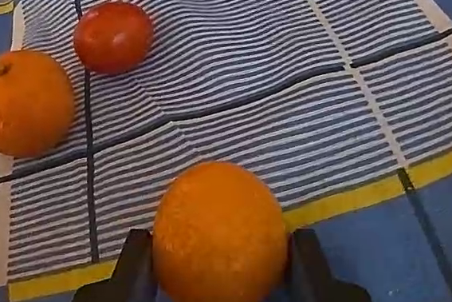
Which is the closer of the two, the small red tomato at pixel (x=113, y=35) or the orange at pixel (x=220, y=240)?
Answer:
the orange
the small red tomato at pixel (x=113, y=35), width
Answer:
1.2 in
